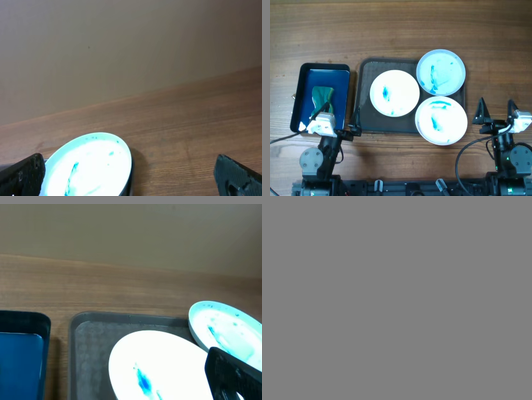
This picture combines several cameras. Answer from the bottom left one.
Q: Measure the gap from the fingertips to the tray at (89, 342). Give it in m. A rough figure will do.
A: 0.25
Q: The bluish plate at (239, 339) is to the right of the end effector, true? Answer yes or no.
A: Yes
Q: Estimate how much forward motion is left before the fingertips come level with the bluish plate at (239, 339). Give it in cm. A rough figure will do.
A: 25
